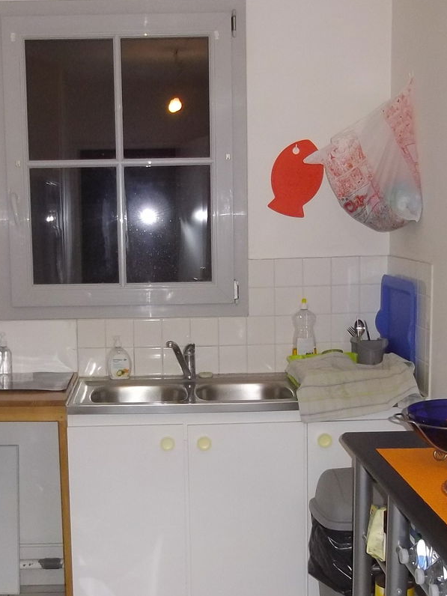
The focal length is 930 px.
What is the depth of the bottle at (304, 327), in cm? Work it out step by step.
Endpoints: (304, 298), (304, 356)
Real size ~ 22.4 cm
Apparent size = 356 - 298 = 58 px
Distance = focal length * real size / apparent size = 930 * 22.4 / 58 = 359.2 cm
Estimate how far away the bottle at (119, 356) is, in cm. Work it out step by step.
Endpoints: (115, 337), (115, 379)
Real size ~ 16.4 cm
Apparent size = 379 - 337 = 42 px
Distance = focal length * real size / apparent size = 930 * 16.4 / 42 = 363.1 cm
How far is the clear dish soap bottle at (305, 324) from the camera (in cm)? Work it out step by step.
Endpoints: (304, 298), (303, 356)
Real size ~ 22.3 cm
Apparent size = sqrt((304 - 303)**2 + (356 - 298)**2) = 58 px
Distance = focal length * real size / apparent size = 930 * 22.3 / 58 = 357.6 cm
